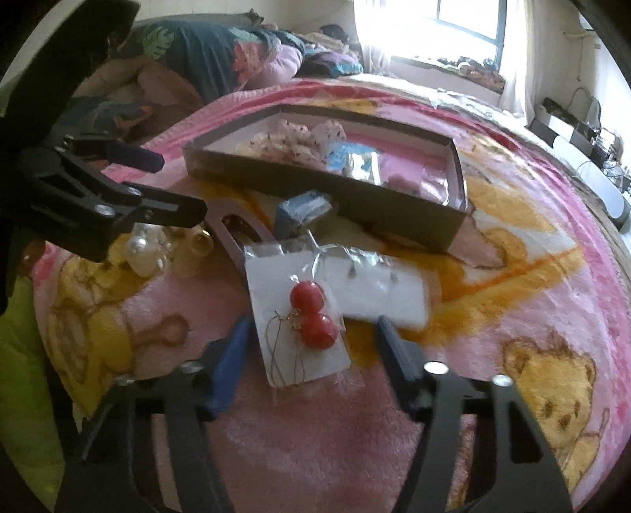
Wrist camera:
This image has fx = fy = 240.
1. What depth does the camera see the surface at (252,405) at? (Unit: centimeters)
Relative to the camera, the surface at (252,405) sits at a depth of 9.9 cm.
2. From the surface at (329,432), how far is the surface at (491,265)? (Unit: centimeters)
Between the surface at (329,432) and the surface at (491,265), the distance is 18.8 cm.
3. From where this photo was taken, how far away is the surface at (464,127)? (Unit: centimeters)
In this image, the depth of the surface at (464,127) is roughly 48.0 cm.
